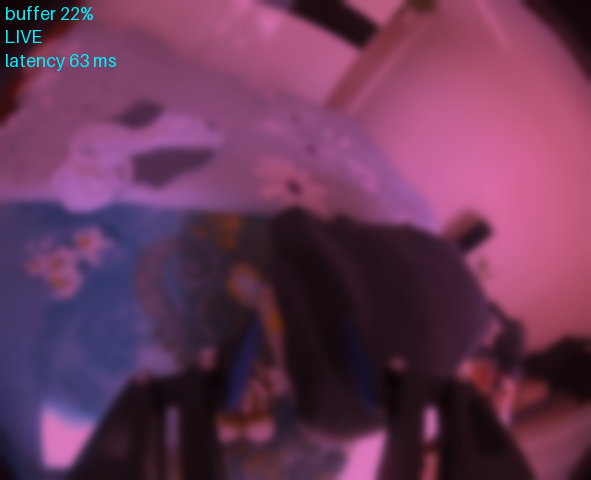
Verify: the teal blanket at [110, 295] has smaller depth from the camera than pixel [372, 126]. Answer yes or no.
Yes.
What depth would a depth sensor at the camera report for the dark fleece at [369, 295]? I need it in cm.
~20.4 centimetres.
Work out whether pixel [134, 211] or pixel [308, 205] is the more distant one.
Pixel [308, 205].
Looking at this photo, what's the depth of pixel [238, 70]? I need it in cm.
~110.2 centimetres.
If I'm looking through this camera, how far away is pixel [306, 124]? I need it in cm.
~90.6 centimetres.
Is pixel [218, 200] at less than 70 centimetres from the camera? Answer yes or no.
Yes.
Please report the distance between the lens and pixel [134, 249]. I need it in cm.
~33.2 centimetres.
